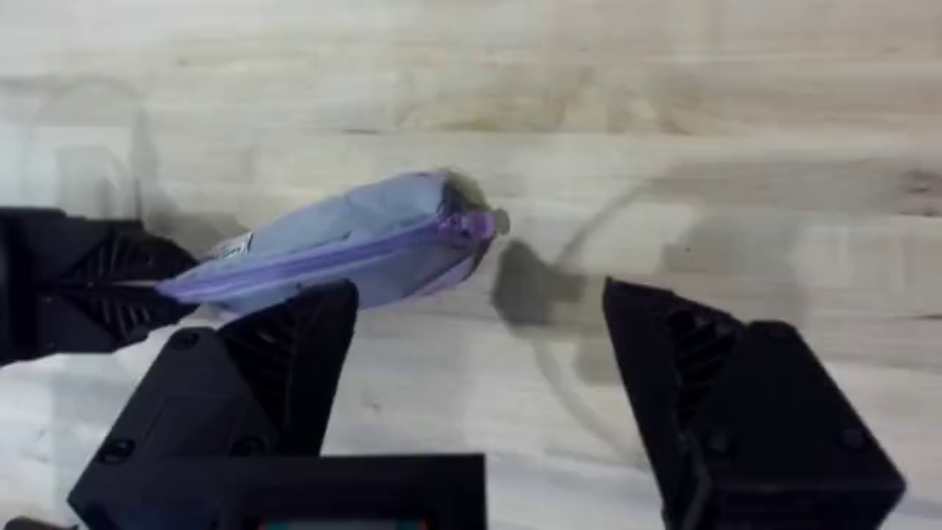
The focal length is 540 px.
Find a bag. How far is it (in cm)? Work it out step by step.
Location: (398, 236)
Opposite edges: (189, 303), (493, 210)
Span in pixels = sqrt((493 - 189)^2 + (303 - 210)^2) = 318 px
True span ≈ 20.7 cm
Distance = focal length * true span / span in pixels = 540 * 20.7 / 318 = 35.2 cm
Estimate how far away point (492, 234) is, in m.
0.37
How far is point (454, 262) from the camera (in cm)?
35.2
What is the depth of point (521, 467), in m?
0.39
